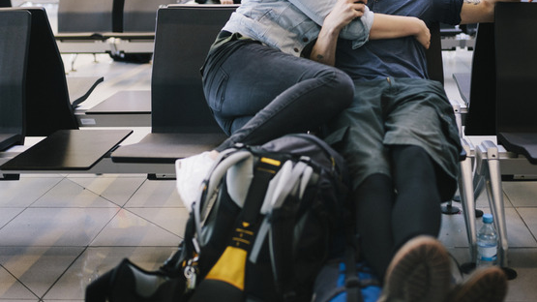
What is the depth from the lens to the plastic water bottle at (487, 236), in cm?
214.5
